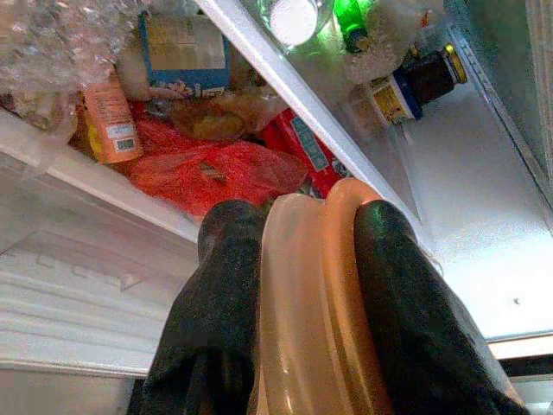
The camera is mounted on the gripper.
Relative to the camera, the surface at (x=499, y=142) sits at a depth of 473 mm.
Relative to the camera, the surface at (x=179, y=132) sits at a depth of 360 mm.
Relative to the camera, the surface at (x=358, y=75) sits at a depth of 442 mm.
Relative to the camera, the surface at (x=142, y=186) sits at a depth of 346 mm.
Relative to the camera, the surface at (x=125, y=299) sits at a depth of 539 mm.
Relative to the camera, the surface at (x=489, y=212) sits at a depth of 451 mm.
